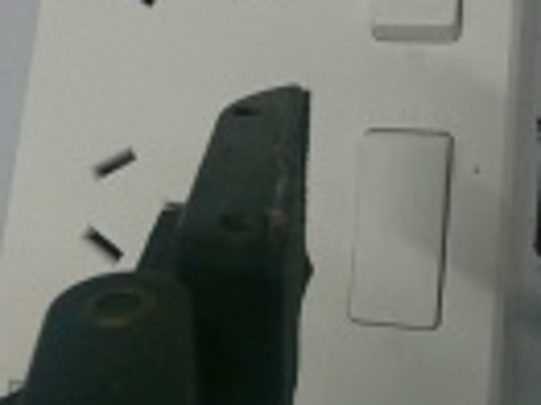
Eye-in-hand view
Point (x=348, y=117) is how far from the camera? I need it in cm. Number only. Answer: 14.1
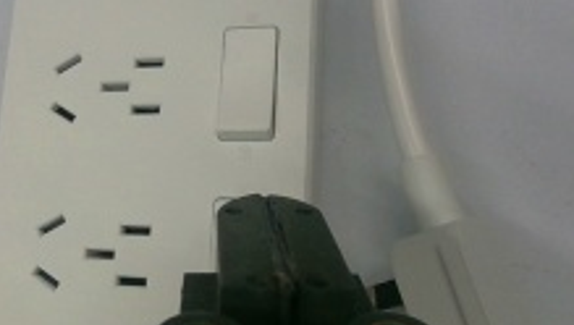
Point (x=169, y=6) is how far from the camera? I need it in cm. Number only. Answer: 15.1
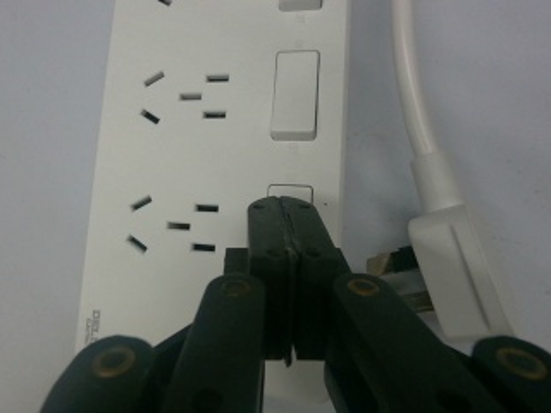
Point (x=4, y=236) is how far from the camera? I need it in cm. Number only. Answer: 15.9
